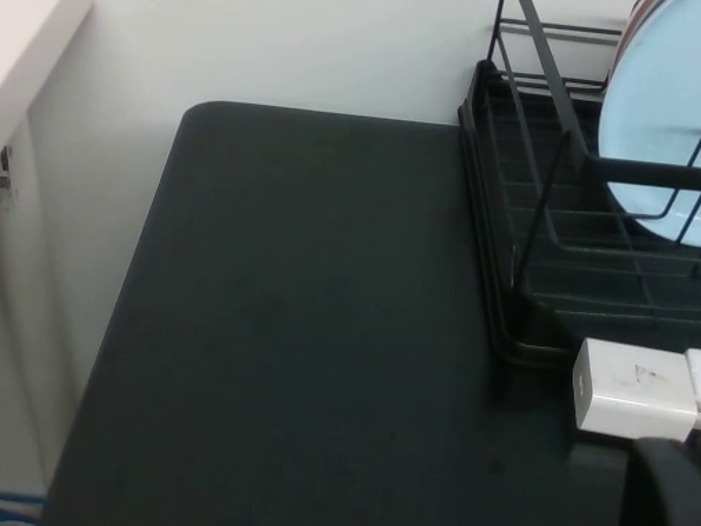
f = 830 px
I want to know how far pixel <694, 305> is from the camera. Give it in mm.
498mm

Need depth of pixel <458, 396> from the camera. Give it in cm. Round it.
45cm

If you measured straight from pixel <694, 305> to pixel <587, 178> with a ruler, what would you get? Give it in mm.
148mm

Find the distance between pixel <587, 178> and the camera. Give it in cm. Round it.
40cm

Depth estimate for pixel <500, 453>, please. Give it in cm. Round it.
42cm

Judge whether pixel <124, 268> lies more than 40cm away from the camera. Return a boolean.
True

